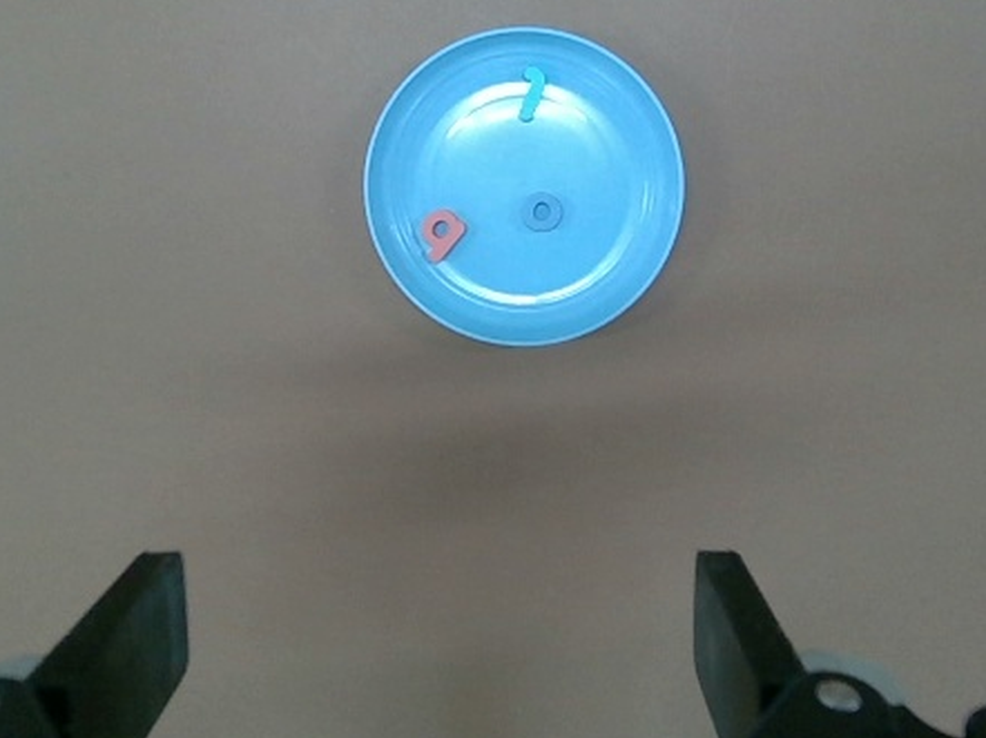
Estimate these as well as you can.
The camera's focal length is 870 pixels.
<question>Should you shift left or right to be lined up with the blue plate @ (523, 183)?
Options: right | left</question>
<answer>right</answer>
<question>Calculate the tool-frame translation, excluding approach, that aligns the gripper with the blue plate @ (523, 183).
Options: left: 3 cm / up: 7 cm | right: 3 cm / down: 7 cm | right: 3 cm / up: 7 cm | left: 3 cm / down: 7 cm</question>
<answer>right: 3 cm / up: 7 cm</answer>
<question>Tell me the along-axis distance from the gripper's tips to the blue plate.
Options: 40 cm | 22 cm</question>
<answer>40 cm</answer>
